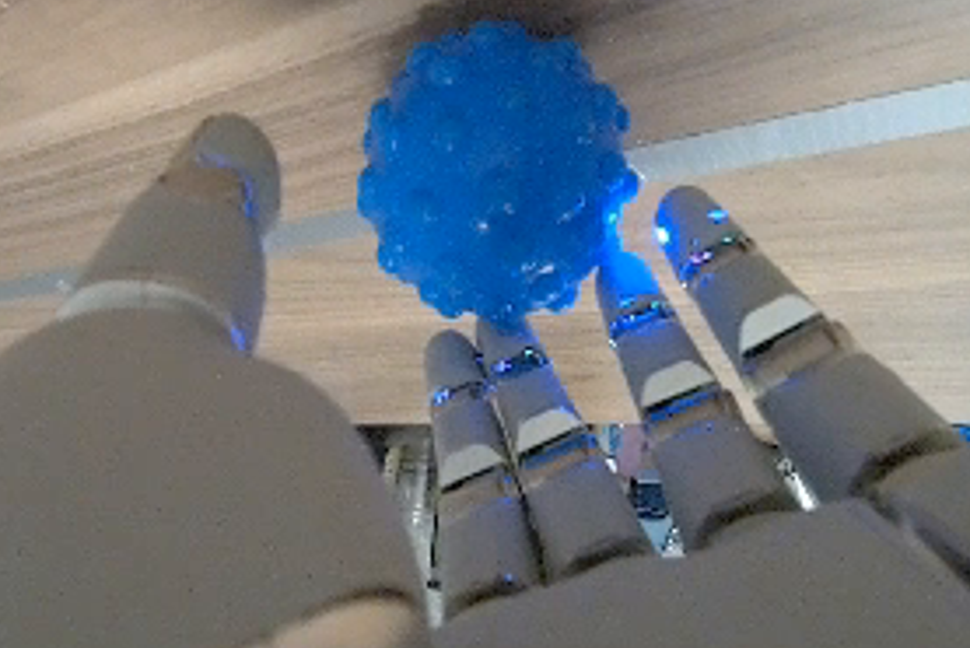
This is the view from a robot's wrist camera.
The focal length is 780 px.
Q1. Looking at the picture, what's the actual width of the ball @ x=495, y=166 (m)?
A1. 0.062 metres

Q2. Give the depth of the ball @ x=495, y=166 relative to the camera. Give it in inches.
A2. 6.5 inches

